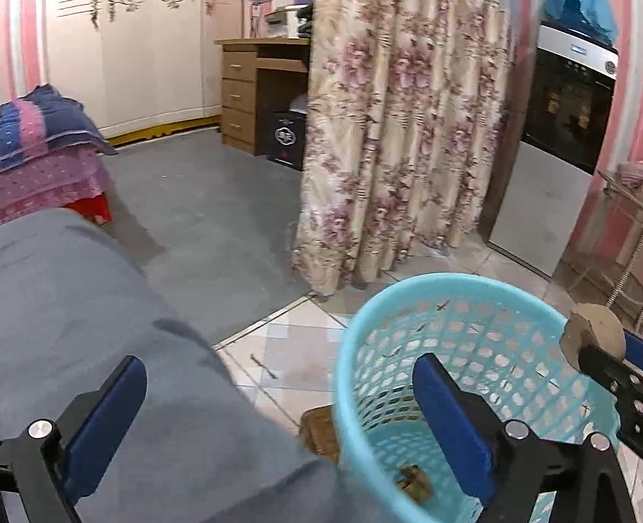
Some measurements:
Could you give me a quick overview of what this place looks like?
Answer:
It's a room in a home, with a large grey cloth-covered surface in front and a light blue plastic basket standing on a tiled floor. Behind them are a floral curtain, a wooden desk with drawers and a tall water dispenser. The floor farther back is plain grey, and some of the walls have pink stripes.
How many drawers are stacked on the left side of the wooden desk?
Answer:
There are three drawers.
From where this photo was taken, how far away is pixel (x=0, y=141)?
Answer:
about 26 in
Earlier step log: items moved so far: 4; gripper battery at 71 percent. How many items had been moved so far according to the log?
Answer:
4 items
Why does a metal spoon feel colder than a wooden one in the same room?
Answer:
Metal conducts heat away from your hand faster than wood does.
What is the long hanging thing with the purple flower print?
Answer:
A floral curtain
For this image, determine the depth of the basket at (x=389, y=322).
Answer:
about 11 in
